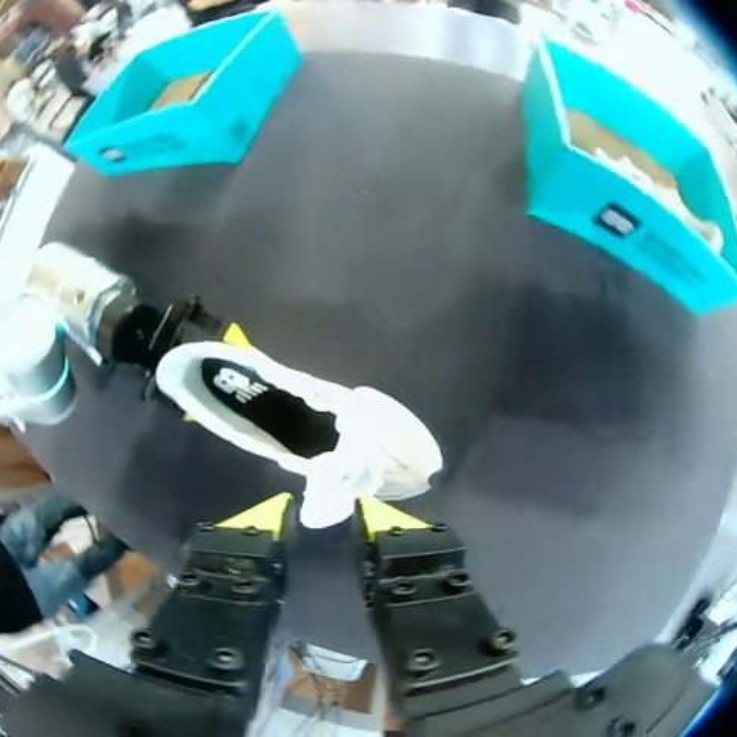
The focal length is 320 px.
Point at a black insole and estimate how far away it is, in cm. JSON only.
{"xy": [307, 433], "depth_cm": 33.3}
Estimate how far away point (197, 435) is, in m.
0.391
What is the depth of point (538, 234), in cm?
30.8
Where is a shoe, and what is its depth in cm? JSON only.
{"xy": [355, 444], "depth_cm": 25.0}
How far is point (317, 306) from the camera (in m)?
0.365
